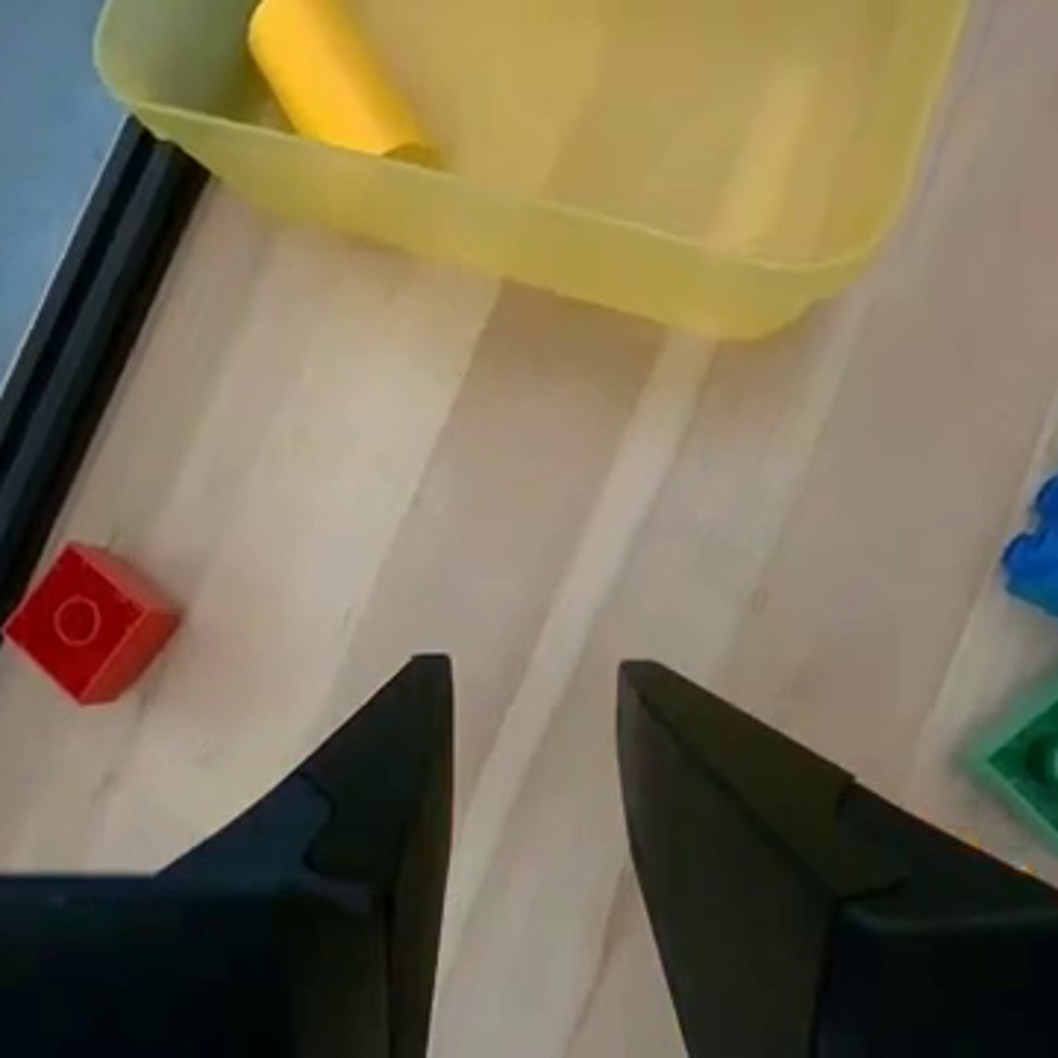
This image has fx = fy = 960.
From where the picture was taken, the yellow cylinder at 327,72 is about 251 millimetres away.
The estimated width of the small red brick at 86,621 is 37 millimetres.
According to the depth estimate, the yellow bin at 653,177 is 262 millimetres from the camera.
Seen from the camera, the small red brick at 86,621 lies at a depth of 256 millimetres.
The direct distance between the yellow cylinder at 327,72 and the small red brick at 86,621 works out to 160 millimetres.
